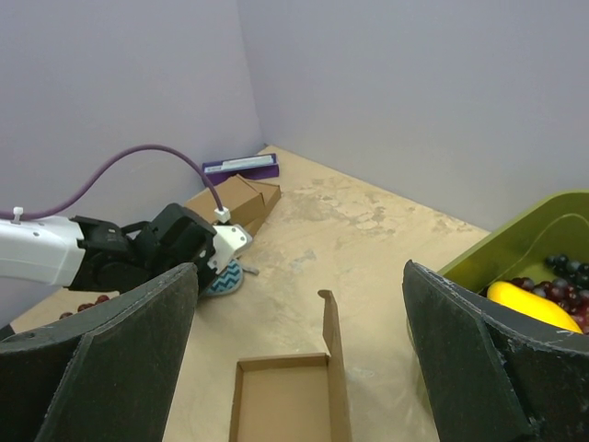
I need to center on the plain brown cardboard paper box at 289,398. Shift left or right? left
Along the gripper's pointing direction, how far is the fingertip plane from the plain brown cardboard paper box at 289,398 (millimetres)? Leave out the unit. 58
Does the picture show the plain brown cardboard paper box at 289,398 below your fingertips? yes
